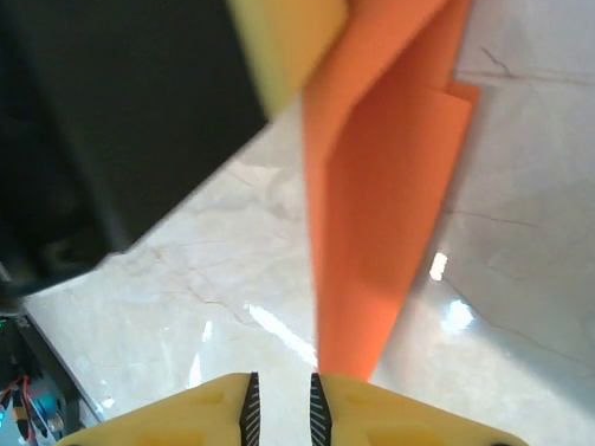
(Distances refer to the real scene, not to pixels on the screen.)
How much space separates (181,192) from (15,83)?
3.0 centimetres

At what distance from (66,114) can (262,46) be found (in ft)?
0.107

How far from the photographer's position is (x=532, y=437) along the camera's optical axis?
0.333ft

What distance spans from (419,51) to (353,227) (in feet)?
0.140

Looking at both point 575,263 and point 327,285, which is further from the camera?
point 327,285

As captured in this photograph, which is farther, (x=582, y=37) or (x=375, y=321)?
(x=375, y=321)

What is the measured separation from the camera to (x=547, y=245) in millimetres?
90

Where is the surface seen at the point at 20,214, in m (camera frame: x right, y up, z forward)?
(-0.048, 0.001, 0.077)

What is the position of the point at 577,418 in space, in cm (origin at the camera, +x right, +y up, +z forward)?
(5.6, -3.9, 9.4)

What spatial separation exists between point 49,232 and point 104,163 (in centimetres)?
1.8

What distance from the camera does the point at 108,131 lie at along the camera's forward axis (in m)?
0.071

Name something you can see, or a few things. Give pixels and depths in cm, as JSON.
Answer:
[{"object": "paper", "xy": [377, 206], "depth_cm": 11.1}]

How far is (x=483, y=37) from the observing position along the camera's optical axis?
89 millimetres

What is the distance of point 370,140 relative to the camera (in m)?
0.107

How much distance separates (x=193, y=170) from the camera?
79mm

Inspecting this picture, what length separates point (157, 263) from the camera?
0.636ft

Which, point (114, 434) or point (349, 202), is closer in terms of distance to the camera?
point (114, 434)

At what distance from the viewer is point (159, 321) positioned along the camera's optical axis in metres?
0.205
